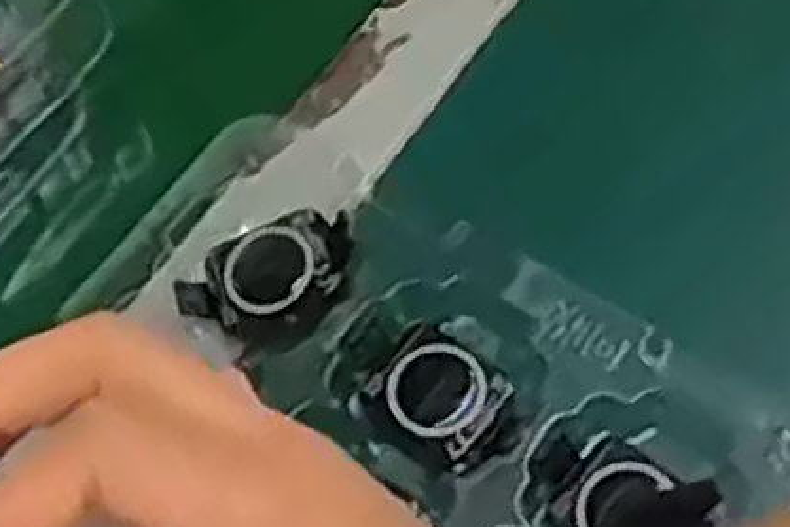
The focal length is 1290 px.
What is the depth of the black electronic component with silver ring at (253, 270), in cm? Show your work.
Edge pixels: (177, 310), (354, 239)
Real size ≈ 5.6 cm
Size in the image = sqrt((354 - 177)^2 + (310 - 239)^2) = 191 px
Depth = focal length * real size / size in the image = 1290 * 5.6 / 191 = 37.8 cm
